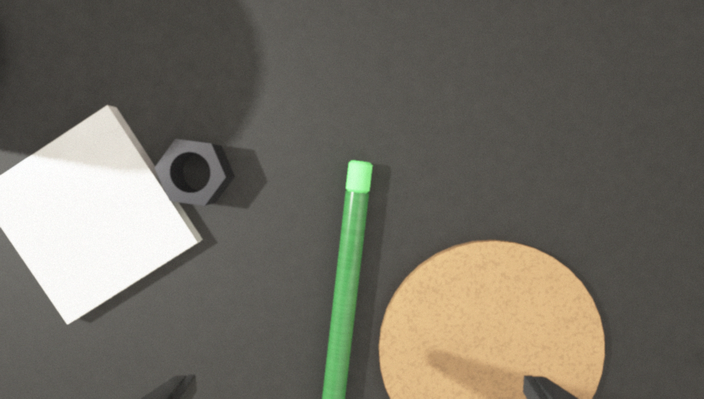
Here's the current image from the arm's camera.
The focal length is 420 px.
Camera distance of the pen located at (347, 279)?
=> 17.9 cm.
Tell me the distance from the viewpoint to the tile located at (91, 214).
=> 18.2 cm.
Give the depth of the nut located at (176, 176) relative to the camera.
=> 17.9 cm.
How far does the coaster located at (490, 326) lie from the point of view of this shot?
=> 18.5 cm.
Need depth of the surface at (314, 101) from the camera.
=> 18.3 cm.
How far would I have to move to get from the tile located at (91, 214) to the coaster located at (490, 326) in a straight line?
=> 18.0 cm.
Does the surface at (509, 136) lie beyond 8 cm of the camera?
=> Yes.
